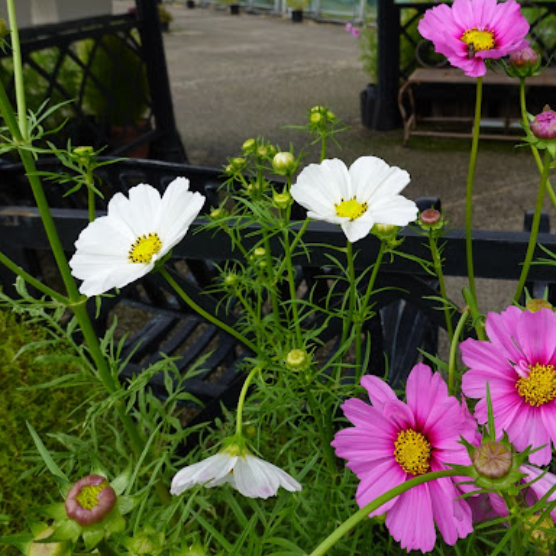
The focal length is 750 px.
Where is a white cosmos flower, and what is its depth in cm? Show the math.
Position in the image: (133, 235)
Opposite edges: (78, 278), (190, 191)
Size in the image = √((190 - 78)² + (278 - 191)²) = 142 px
Physical size ≈ 6.8 cm
Depth = focal length · physical size / size in the image = 750 · 6.8 / 142 = 35.9 cm
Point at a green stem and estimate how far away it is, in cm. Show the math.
Position in the image: (469, 196)
Opposite edges: (475, 314), (478, 77)
Size in the image = √((478 - 475)² + (314 - 77)²) = 237 px
Physical size ≈ 12.1 cm
Depth = focal length · physical size / size in the image = 750 · 12.1 / 237 = 38.3 cm
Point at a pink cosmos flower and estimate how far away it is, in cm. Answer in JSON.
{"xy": [550, 377], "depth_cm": 32.7}
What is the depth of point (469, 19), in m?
0.400
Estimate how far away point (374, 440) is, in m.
0.342
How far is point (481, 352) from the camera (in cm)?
32.3
